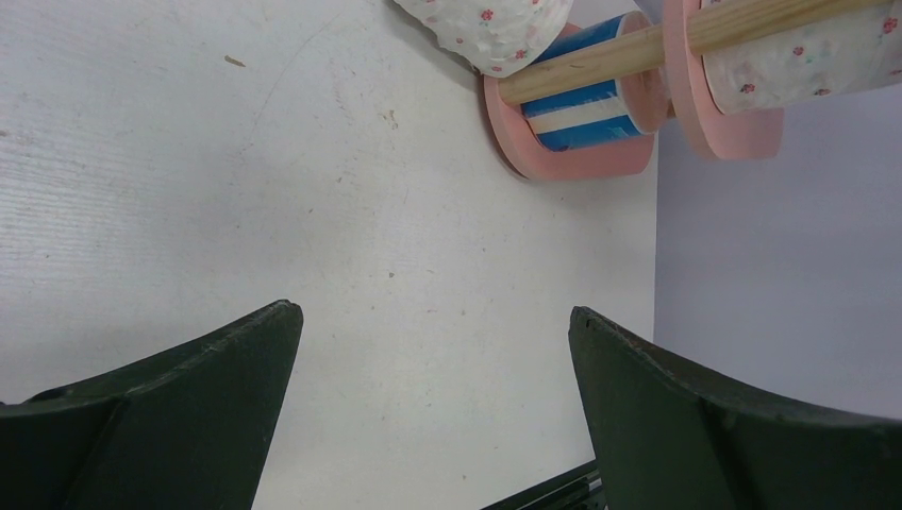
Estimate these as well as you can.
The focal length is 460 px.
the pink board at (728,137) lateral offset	24.1 cm to the right
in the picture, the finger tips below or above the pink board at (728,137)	below
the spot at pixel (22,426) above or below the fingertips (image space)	below
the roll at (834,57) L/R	right
